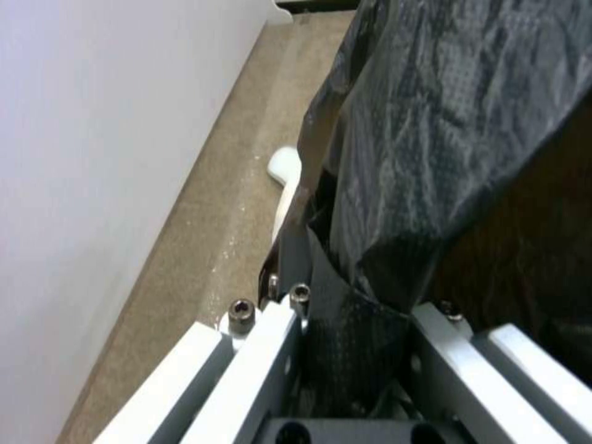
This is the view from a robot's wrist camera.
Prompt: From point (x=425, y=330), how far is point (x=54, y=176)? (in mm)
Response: 515 millimeters

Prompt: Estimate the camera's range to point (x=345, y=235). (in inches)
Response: 3.2 inches

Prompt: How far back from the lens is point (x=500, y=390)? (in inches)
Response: 2.5 inches

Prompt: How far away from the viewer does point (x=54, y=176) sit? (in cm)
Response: 42.4 centimeters

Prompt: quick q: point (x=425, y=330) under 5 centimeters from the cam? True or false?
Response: false

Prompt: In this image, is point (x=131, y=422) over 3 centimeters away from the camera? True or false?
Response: true

